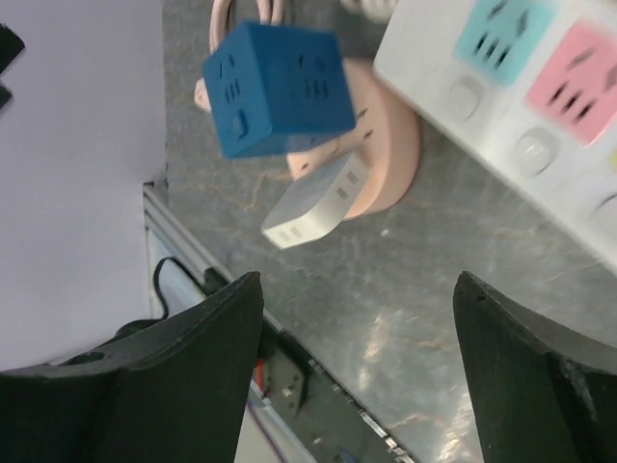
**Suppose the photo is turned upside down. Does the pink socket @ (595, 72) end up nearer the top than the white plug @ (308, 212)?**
no

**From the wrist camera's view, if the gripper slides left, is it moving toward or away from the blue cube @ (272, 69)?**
toward

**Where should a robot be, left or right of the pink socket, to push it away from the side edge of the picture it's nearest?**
right

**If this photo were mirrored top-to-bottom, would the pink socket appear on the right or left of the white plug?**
right

